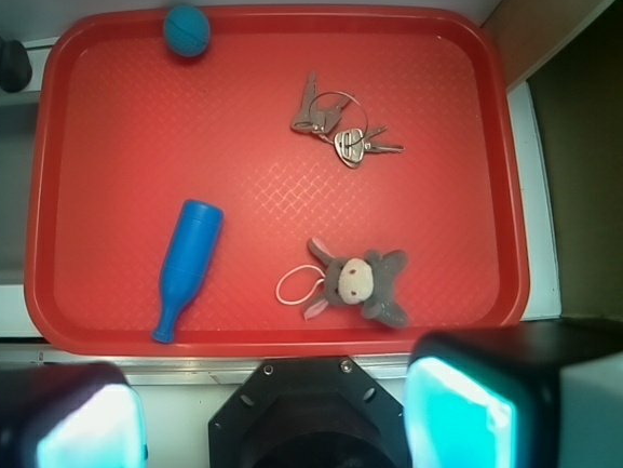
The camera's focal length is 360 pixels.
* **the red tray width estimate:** 41.3 cm
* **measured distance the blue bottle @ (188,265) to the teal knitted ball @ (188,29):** 20.0 cm
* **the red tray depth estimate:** 30.8 cm
